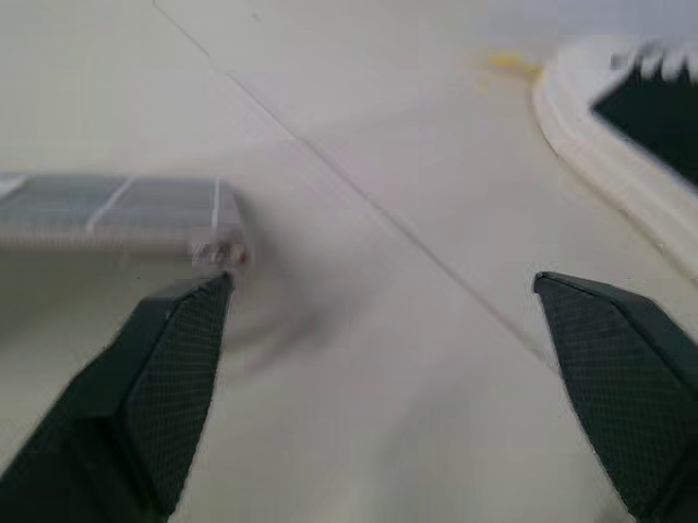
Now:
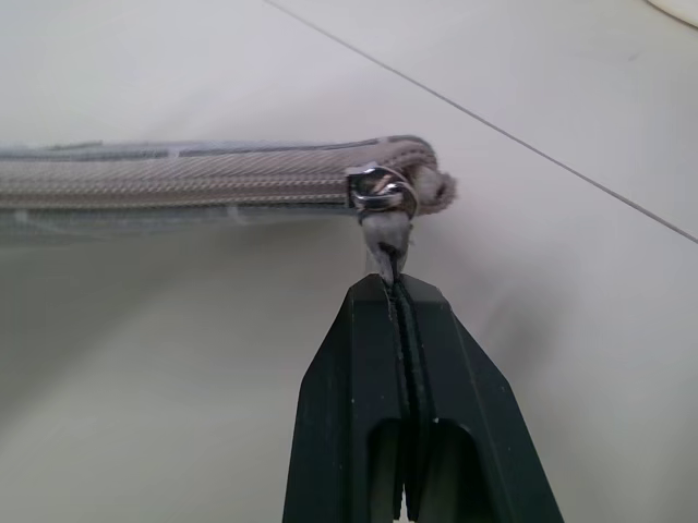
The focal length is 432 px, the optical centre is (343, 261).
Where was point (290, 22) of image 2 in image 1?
[281, 121]
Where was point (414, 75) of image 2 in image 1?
[379, 194]
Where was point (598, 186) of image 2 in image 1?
[510, 324]
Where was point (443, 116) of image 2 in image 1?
[397, 237]
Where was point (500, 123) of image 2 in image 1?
[442, 253]
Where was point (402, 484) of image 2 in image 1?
on the gripper
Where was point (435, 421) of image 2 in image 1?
on the gripper
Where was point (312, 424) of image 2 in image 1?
on the gripper
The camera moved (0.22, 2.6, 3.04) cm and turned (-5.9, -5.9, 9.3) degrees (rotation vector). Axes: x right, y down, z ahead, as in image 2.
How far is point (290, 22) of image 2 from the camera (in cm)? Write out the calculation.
Match in image 1: (281, 121)
Lens distortion: small
Corrected for the turn = (281, 121) rotated by (5.9, 5.9, -9.3) degrees = (298, 81)
Shift in y = 81 − 22 = 59 px
Pixels from centre = 81 − 261 = -180 px
Depth = (focal length × move down − pixels from centre × move ahead) ÷ shift = (432 × 2.6 − (-180) × 3.04) ÷ 59 = (1123.2 − (-547.2)) ÷ 59 = 1670.4 ÷ 59 = 28.3 cm
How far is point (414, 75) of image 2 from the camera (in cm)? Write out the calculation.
Match in image 1: (379, 194)
Lens distortion: small
Corrected for the turn = (379, 194) rotated by (5.9, 5.9, -9.3) degrees = (410, 138)
Shift in y = 138 − 75 = 63 px
Pixels from centre = 138 − 261 = -123 px
Depth = (focal length × move down − pixels from centre × move ahead) ÷ shift = (432 × 2.6 − (-123) × 3.04) ÷ 63 = (1123.2 − (-373.92)) ÷ 63 = 1497.12 ÷ 63 = 23.8 cm
